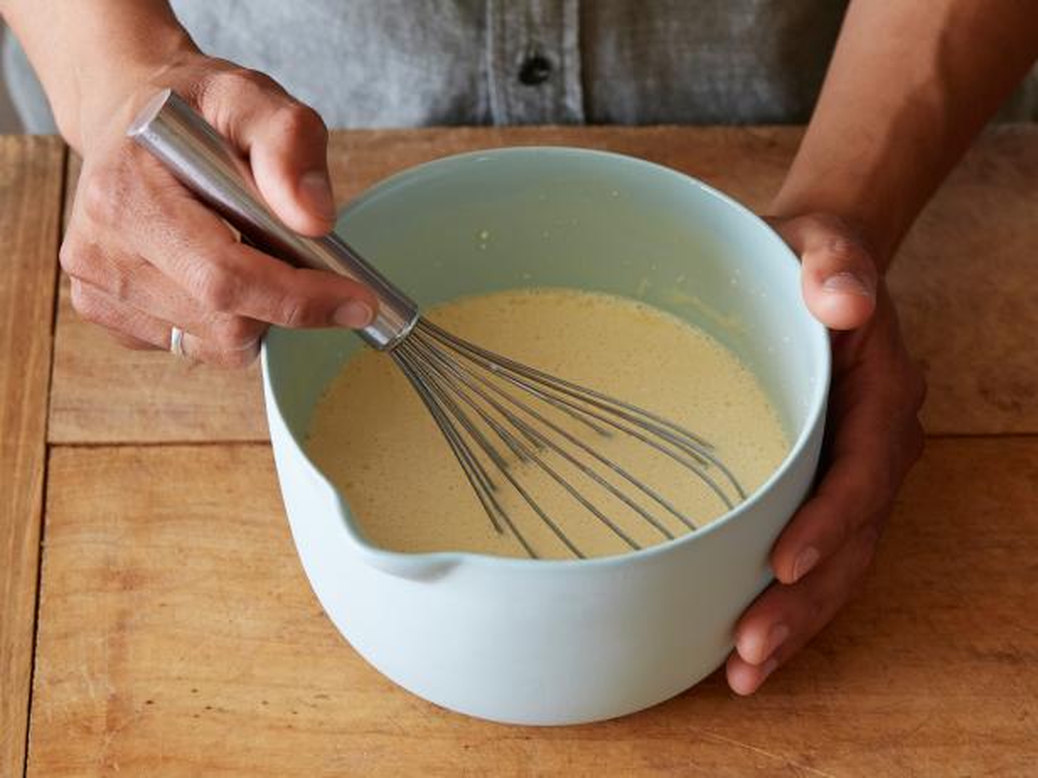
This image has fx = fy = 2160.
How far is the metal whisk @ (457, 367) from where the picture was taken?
30.2 inches, roughly.
